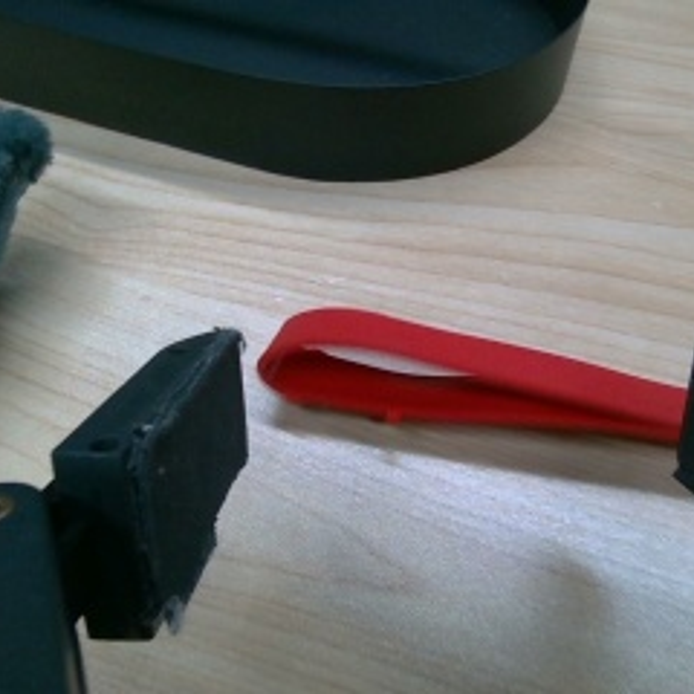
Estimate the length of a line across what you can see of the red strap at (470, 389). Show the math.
True span ≈ 1.8 cm
Edge pixels: (464, 421), (481, 339)
Span in pixels = √((481 − 464)² + (421 − 339)²) = 84 px
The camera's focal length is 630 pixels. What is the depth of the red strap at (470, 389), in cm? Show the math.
Distance = focal length × true span / span in pixels = 630 × 1.8 / 84 = 13.5 cm
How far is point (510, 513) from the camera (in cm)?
12.5
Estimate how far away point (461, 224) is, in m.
0.17
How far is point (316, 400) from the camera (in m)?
0.13
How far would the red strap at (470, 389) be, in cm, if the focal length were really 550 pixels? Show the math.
Distance = focal length × true span / span in pixels = 550 × 1.8 / 84 = 11.8 cm
